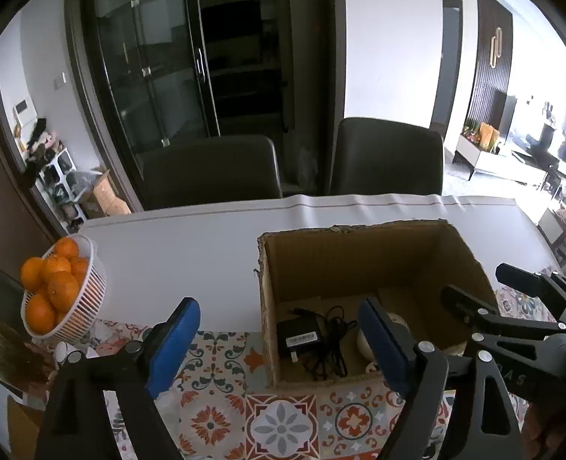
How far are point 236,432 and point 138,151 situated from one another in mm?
1700

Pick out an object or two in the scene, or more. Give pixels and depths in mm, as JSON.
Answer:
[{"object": "black power adapter", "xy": [299, 338], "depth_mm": 259}, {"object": "patterned tile mat", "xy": [282, 423], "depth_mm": 215}]

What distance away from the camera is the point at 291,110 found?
1354 mm

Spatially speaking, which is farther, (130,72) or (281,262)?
(130,72)

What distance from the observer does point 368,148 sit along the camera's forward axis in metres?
0.631

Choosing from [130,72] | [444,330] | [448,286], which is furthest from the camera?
[130,72]

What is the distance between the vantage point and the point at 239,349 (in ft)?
0.957

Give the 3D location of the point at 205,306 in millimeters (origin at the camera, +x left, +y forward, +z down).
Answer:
(125, 341, 122)

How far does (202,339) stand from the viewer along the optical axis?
0.301 m

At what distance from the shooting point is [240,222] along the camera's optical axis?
47.2cm

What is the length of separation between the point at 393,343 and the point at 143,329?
0.379 m

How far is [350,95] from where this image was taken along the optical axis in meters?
1.071

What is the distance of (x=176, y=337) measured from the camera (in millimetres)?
84

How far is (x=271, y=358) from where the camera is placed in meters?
0.148

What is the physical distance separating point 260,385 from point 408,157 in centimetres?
71.4

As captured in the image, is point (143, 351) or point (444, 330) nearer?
point (143, 351)

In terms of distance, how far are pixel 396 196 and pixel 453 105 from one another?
264.7 cm

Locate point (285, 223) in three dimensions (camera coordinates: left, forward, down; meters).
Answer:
(-0.005, 0.463, -0.014)
